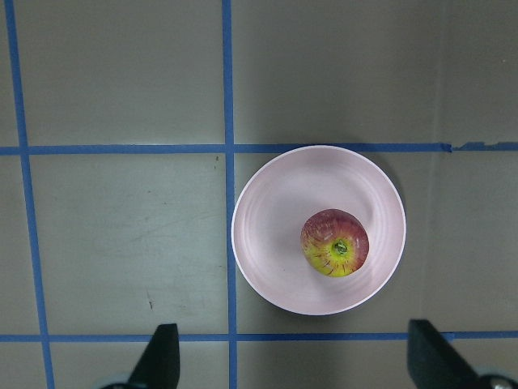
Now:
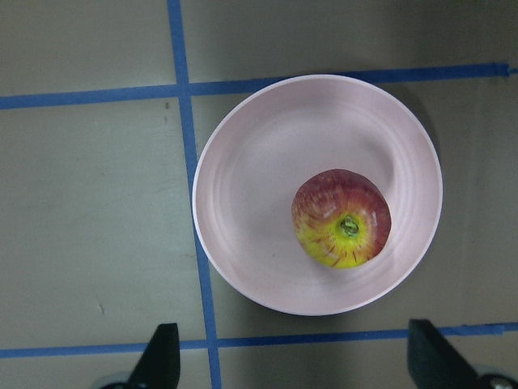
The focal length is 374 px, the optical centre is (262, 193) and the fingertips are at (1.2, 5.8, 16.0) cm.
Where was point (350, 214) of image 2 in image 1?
[342, 239]
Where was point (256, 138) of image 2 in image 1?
[278, 185]
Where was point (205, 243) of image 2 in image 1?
[238, 257]
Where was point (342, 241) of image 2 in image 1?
[336, 257]
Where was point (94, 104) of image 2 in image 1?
[164, 154]
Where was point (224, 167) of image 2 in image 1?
[254, 203]
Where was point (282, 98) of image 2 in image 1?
[298, 159]
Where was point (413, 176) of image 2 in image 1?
[386, 217]
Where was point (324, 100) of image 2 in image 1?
[326, 162]
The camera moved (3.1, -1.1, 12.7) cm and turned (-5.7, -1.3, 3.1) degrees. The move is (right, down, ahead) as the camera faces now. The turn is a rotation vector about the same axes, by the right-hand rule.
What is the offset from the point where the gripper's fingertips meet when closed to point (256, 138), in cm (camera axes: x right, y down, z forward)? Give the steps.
Same point in image 1: (278, 185)
Lens distortion: small
Corrected for the turn = (278, 185) rotated by (5.7, 1.3, -3.1) degrees = (285, 146)
Disparity in x = 285 - 256 = 29 px
Pixels from centre = 285 - 262 = 23 px
Depth = (focal length * move right - pixels from centre * move ahead) / disparity = (374 * 3.1 - 23 * 12.7) / 29 = (1159.4 - 292.1) / 29 = 867.3 / 29 = 29.9 cm
Right of the camera = (x - centre x) * depth / focal length = (256 - 262) * 29.9 / 374 = -0.5 cm
Down from the camera = (y - centre y) * depth / focal length = (138 - 193) * 29.9 / 374 = -4.4 cm
Offset = (right, down, depth) - fingertips = (-0.5, -4.4, 29.9) - (1.2, 5.8, 16.0) = (-1.7, -10.2, 13.9) cm
Between the fingers? no
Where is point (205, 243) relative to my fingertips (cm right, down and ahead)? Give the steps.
Same point in image 1: (238, 257)
Lens distortion: small
Corrected for the turn = (238, 257) rotated by (5.7, 1.3, -3.1) degrees = (249, 220)
Disparity in x = 249 - 205 = 44 px
Pixels from centre = 249 - 262 = -13 px
Depth = (focal length * move right - pixels from centre * move ahead) / disparity = (374 * 3.1 - (-13) * 12.7) / 44 = (1159.4 - (-165.1)) / 44 = 1324.5 / 44 = 30.1 cm
Right of the camera = (x - centre x) * depth / focal length = (205 - 262) * 30.1 / 374 = -4.6 cm
Down from the camera = (y - centre y) * depth / focal length = (243 - 193) * 30.1 / 374 = 4.0 cm
Offset = (right, down, depth) - fingertips = (-4.6, 4.0, 30.1) - (1.2, 5.8, 16.0) = (-5.8, -1.8, 14.1) cm
Between the fingers? no
